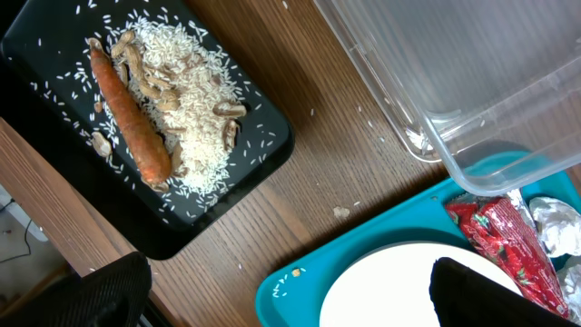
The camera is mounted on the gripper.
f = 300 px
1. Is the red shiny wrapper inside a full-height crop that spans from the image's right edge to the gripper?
yes
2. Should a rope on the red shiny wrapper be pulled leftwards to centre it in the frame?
yes
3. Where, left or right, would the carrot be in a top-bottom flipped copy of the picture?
left
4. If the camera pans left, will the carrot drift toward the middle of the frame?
yes
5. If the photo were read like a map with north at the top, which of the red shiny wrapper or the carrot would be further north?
the carrot
